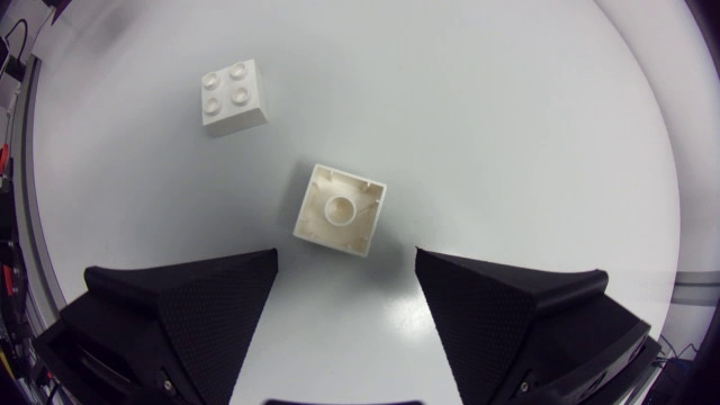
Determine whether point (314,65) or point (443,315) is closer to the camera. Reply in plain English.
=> Of the two, point (314,65) and point (443,315), the one nearest the camera is point (443,315).
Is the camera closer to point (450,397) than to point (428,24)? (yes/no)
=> Yes.
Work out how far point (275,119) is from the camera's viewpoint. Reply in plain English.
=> Along the camera's viewing axis, point (275,119) is 5.1 inches out.
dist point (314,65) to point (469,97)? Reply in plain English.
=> A straight line from point (314,65) to point (469,97) would be 3.7 inches long.
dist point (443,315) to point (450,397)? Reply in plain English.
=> Point (443,315) and point (450,397) are 3.8 inches apart.
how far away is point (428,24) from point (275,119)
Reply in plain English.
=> The distance of point (275,119) from point (428,24) is about 4.8 inches.
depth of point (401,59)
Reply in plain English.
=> From the viewpoint of this photo, point (401,59) is 5.5 inches away.
